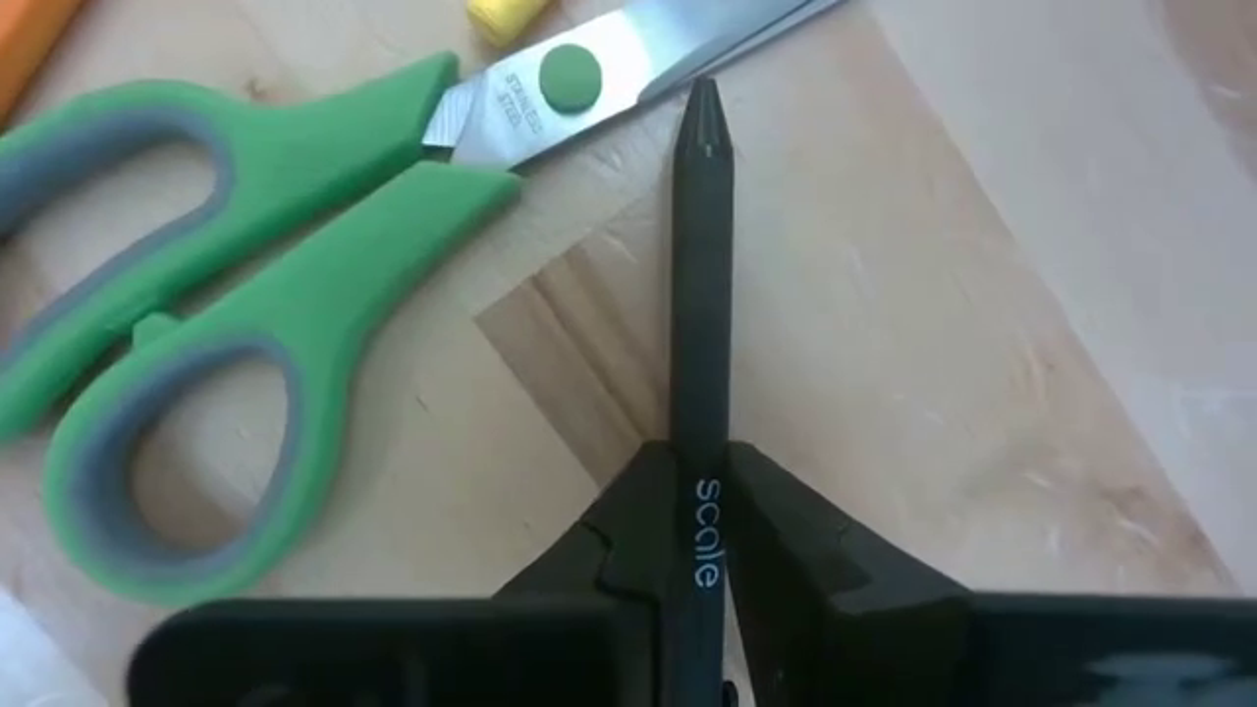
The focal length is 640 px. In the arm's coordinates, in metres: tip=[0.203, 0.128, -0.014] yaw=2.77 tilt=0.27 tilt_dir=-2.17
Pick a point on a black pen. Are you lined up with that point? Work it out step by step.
Black pen: at (704, 146)
Going straight down, the gripper lands at: (687, 459)
Error right in the image ≈ 0.000 m
Error up in the image ≈ 0.053 m
Image right, in the arm's axes = (cos(yaw), sin(yaw)) = (cos(2.77), sin(2.77)) = (-0.932, 0.363)
Image up, in the arm's axes = (-sin(yaw), cos(yaw)) = (-0.363, -0.932)
Move = error right × image right + error up × image up = 0.000 × (-0.932, 0.363) + 0.053 × (-0.363, -0.932) = (-0.019, -0.049) m
Goal = tip + move = (0.203, 0.128) + (-0.019, -0.049) = (0.184, 0.079) m
Distance to move = √((-0.019)² + (-0.049)²) = 0.053 m
Lined up (within 0.02 m)? 0.053 ≥ 0.02, so no
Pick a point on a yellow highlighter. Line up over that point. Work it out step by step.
Yellow highlighter: at (495, 30)
Going straight down, the gripper lands at: (687, 459)
Error right in the image ≈ -0.032 m
Error up in the image ≈ 0.072 m
Image right, in the arm's axes = (cos(yaw), sin(yaw)) = (cos(2.77), sin(2.77)) = (-0.932, 0.363)
Image up, in the arm's axes = (-sin(yaw), cos(yaw)) = (-0.363, -0.932)
Move = error right × image right + error up × image up = -0.032 × (-0.932, 0.363) + 0.072 × (-0.363, -0.932) = (0.004, -0.079) m
Goal = tip + move = (0.203, 0.128) + (0.004, -0.079) = (0.207, 0.049) m
Distance to move = √(0.004² + (-0.079)²) = 0.079 m
Lined up before moving (within 0.02 m)? 0.079 ≥ 0.02, so no
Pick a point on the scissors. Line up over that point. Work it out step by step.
Scissors: at (407, 146)
Going straight down, the gripper lands at: (687, 459)
Error right in the image ≈ -0.046 m
Error up in the image ≈ 0.053 m
Image right, in the arm's axes = (cos(yaw), sin(yaw)) = (cos(2.77), sin(2.77)) = (-0.932, 0.363)
Image up, in the arm's axes = (-sin(yaw), cos(yaw)) = (-0.363, -0.932)
Move = error right × image right + error up × image up = -0.046 × (-0.932, 0.363) + 0.053 × (-0.363, -0.932) = (0.024, -0.066) m
Goal = tip + move = (0.203, 0.128) + (0.024, -0.066) = (0.227, 0.062) m
Distance to move = √(0.024² + (-0.066)²) = 0.070 m
Lined up before moving (within 0.02 m)? 0.070 ≥ 0.02, so no
